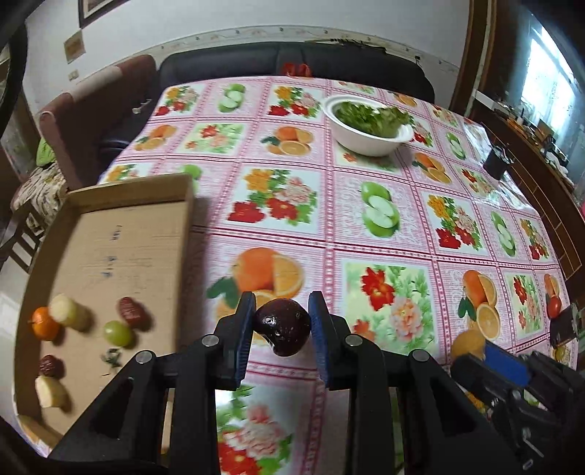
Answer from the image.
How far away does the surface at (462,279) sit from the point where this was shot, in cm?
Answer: ~18.9 centimeters
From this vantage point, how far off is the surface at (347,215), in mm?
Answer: ~239 millimeters
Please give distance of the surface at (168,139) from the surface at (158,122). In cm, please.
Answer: ~8.6 centimeters
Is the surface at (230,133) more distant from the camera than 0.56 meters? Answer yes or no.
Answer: no
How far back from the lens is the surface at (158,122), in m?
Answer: ~0.360 meters
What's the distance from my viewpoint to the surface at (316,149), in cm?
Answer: ~31.1 centimeters
